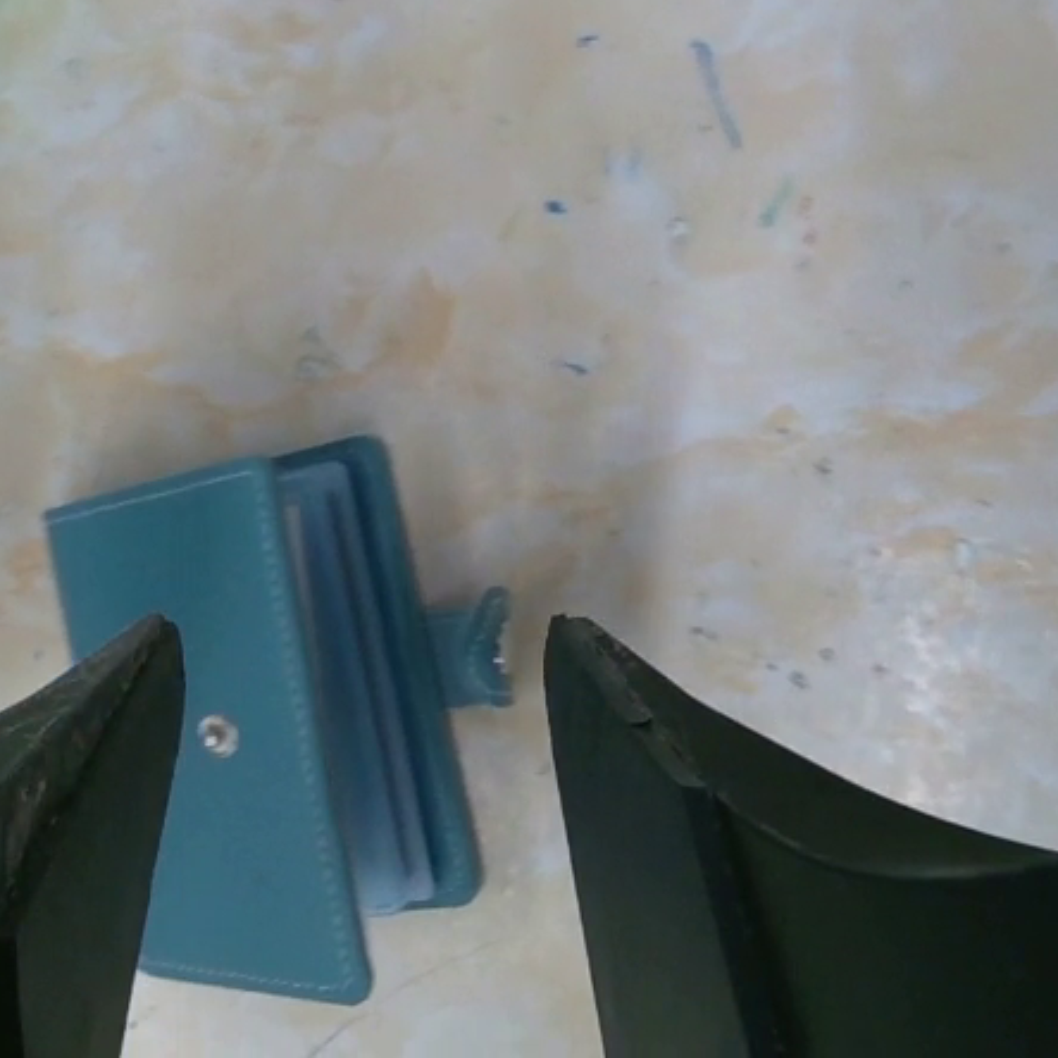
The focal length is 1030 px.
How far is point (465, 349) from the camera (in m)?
0.223
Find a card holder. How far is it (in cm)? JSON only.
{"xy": [251, 546], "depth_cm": 19.3}
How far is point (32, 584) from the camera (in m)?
0.252
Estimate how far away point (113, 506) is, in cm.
21.3
